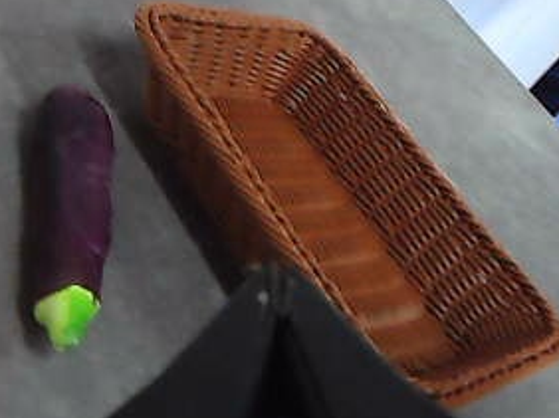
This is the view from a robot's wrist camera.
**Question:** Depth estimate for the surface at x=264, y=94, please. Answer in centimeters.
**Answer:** 65.7 cm

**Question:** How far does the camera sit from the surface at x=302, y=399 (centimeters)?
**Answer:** 10.1 cm

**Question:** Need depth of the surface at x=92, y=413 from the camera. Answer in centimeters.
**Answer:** 39.5 cm

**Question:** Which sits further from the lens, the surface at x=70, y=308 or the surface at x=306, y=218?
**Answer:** the surface at x=306, y=218

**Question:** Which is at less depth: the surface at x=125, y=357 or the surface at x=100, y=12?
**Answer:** the surface at x=125, y=357

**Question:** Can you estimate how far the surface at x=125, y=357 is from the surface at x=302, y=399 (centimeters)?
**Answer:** 33.7 cm

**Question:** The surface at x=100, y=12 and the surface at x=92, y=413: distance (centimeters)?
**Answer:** 31.7 cm

